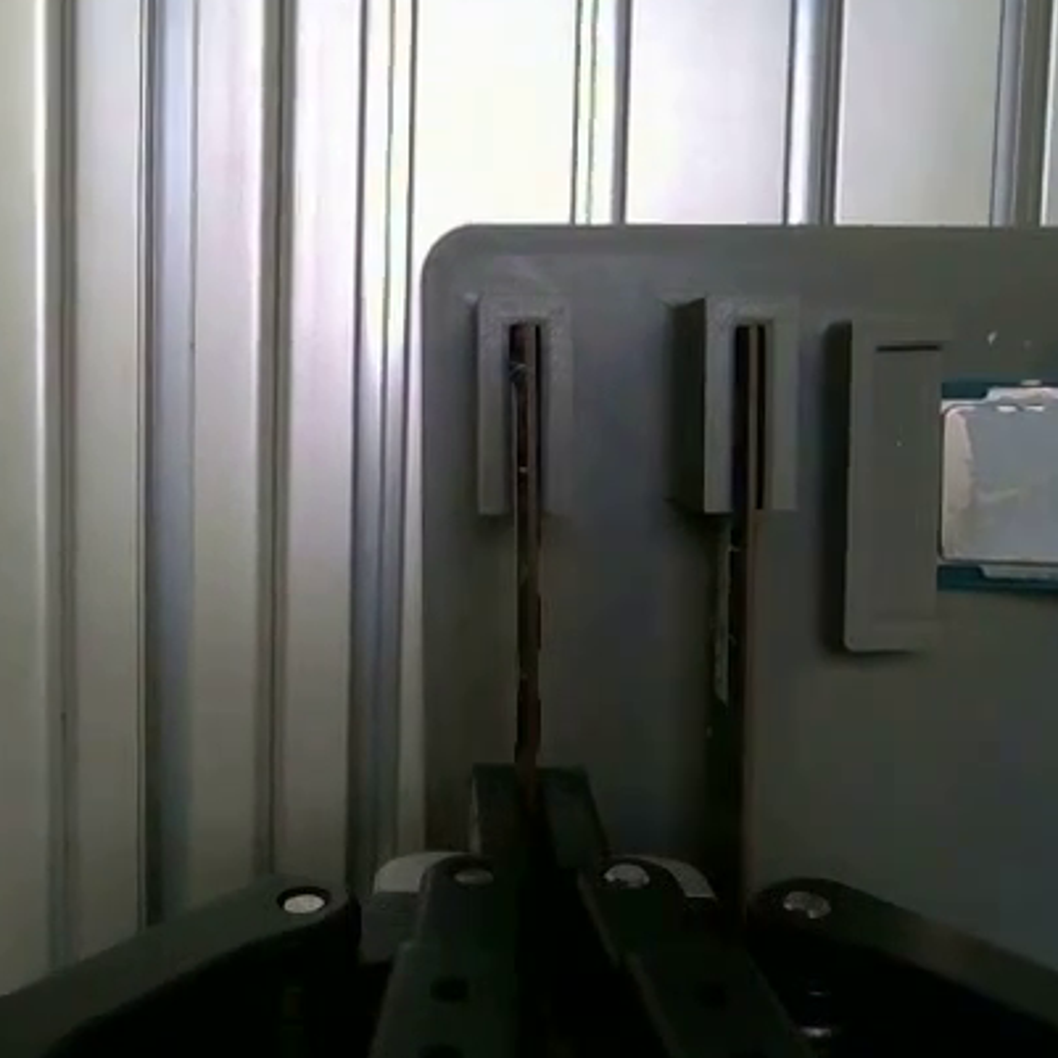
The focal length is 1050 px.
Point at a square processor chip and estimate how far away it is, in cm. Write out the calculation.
Location: (1040, 513)
Endpoints: (1041, 590), (1046, 382)
Size in pixels = √((1046 − 1041)² + (590 − 382)²) = 208 px
Physical size ≈ 3.7 cm
Distance = focal length × physical size ÷ size in pixels = 1050 × 3.7 ÷ 208 = 18.7 cm
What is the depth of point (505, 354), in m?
0.17
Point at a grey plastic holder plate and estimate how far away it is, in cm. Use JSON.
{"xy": [1051, 771], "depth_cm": 19.3}
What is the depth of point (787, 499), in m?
0.17
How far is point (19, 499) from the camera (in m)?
0.19
